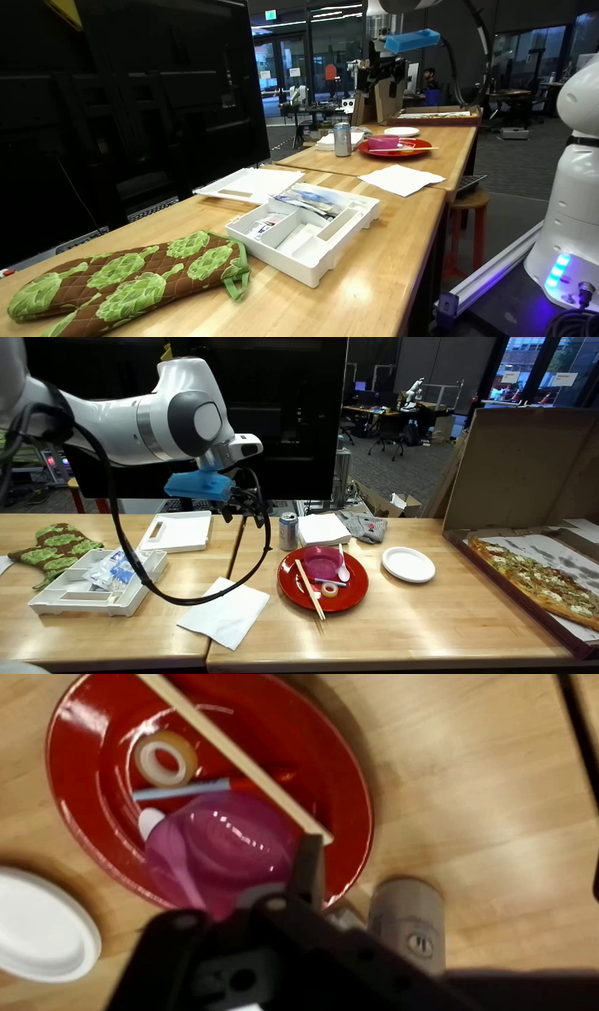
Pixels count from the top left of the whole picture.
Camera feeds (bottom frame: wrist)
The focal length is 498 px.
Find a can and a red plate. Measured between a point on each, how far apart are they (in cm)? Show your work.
Can: at (406, 921), depth ≈ 38.5 cm
Red plate: at (294, 732), depth ≈ 35.7 cm
Offset in the image plane ≈ 16.5 cm
Depth offset = 38.5 - 35.7 = 2.8 cm
Straight-line distance = √(offset in the image plane² + depth offset²) = √(16.5² + 2.8²) = 16.7 cm
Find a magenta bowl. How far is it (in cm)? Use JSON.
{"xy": [238, 841], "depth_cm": 42.0}
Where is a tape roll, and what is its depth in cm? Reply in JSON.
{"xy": [185, 750], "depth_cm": 37.8}
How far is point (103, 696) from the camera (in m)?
0.35
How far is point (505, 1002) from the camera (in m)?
0.09
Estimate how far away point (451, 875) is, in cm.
42.1
